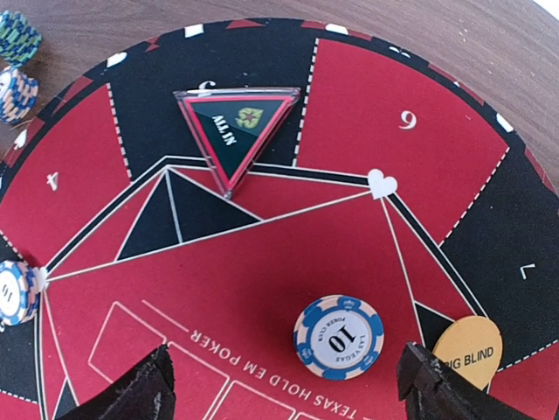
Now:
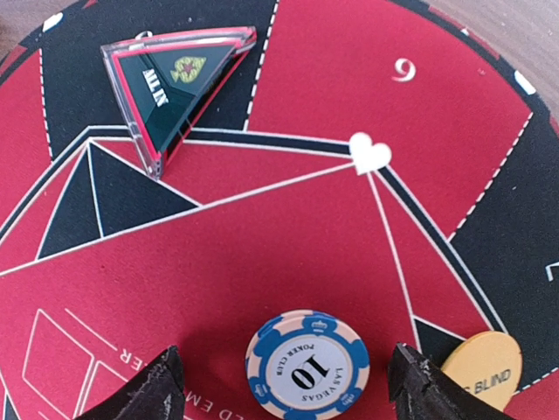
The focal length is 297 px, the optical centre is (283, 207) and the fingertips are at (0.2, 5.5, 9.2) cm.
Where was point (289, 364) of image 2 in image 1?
[327, 332]
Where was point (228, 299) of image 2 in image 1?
[281, 288]
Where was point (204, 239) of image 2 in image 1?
[265, 244]
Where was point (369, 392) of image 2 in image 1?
[384, 359]
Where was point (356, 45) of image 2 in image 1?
[372, 101]
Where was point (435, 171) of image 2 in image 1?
[429, 196]
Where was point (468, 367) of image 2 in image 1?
[458, 343]
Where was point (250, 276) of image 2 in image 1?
[297, 271]
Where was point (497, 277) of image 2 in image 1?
[478, 274]
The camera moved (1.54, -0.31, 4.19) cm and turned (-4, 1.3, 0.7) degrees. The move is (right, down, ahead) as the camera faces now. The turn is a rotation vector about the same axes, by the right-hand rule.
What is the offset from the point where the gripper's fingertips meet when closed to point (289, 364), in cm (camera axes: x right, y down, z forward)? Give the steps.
Match in image 1: (327, 332)
Lens distortion: significant, but it mostly cancels in the depth
With the camera's turn undone = (327, 332) rotated by (4, -1.3, -0.7) degrees = (320, 307)
Disparity in y = 307 - 364 = -57 px
Pixels from centre = 307 - 207 = 100 px
Depth = (focal length * move down - pixels from centre * move ahead) / disparity = (297 * (-0.31) - 100 * 4.19) / (-57) = (-92.07 - 419) / (-57) = -511.07 / (-57) = 9.0 cm
Right of the camera ≈ 0.2 cm
Down from the camera ≈ 5.2 cm
Offset = (right, down, depth) - fingertips = (0.2, 5.2, 9.0) - (0.2, 5.5, 9.2) = (0.0, -0.3, -0.2) cm
If I closed now, would that point be between the fingertips? yes
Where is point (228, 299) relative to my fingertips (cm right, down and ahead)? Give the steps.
Match in image 1: (281, 288)
Lens distortion: small
With the camera's turn undone = (281, 288) rotated by (4, -1.3, -0.7) degrees = (275, 266)
Disparity in x = 275 - 228 = 47 px
Pixels from centre = 275 - 283 = -8 px
Depth = (focal length * move right - pixels from centre * move ahead) / disparity = (297 * 1.54 - (-8) * 4.19) / 47 = (457.38 - (-33.52)) / 47 = 490.9 / 47 = 10.4 cm
Right of the camera ≈ -2.0 cm
Down from the camera ≈ 3.4 cm
Offset = (right, down, depth) - fingertips = (-2.0, 3.4, 10.4) - (0.2, 5.5, 9.2) = (-2.2, -2.1, 1.2) cm
If I closed now, would that point be between the fingertips? no
